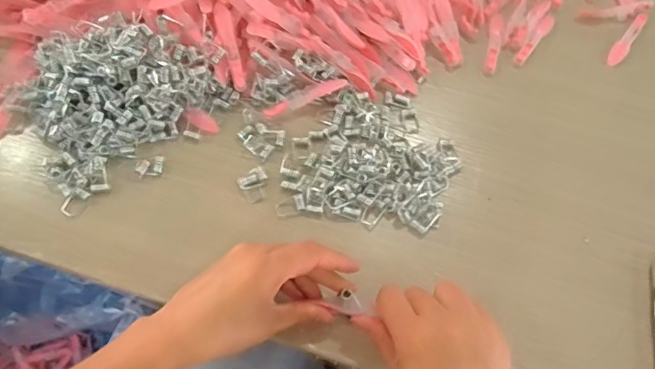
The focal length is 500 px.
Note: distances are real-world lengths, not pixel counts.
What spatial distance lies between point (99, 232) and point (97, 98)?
0.11 m

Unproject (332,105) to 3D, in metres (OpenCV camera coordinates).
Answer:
(0.004, -0.070, 0.435)

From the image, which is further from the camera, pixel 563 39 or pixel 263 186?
pixel 563 39

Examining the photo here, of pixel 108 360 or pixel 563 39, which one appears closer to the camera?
pixel 108 360

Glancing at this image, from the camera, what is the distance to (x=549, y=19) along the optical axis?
0.49 meters

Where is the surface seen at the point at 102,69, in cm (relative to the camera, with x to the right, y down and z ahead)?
(-18.3, -9.4, 40.4)

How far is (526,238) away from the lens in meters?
0.40

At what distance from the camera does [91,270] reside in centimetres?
37.5

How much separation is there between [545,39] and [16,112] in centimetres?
48.9

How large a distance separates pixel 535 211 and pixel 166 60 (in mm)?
331

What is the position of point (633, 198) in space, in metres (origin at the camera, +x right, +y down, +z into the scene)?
(0.256, 0.012, 0.415)

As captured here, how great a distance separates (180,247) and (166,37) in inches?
7.05

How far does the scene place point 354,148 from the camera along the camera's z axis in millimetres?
411

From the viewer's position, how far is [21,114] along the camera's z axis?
42.0 centimetres

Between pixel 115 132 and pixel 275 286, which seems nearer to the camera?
pixel 275 286

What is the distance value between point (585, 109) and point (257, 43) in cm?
30.4

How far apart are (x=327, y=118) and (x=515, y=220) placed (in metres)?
0.18

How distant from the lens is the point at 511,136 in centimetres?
44.3

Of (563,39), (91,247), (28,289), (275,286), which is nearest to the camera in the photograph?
(275,286)

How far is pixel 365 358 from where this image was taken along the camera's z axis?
35.0 centimetres

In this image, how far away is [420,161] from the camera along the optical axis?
408mm

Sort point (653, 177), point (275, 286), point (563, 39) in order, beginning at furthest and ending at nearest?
1. point (563, 39)
2. point (653, 177)
3. point (275, 286)

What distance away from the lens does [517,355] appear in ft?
1.19
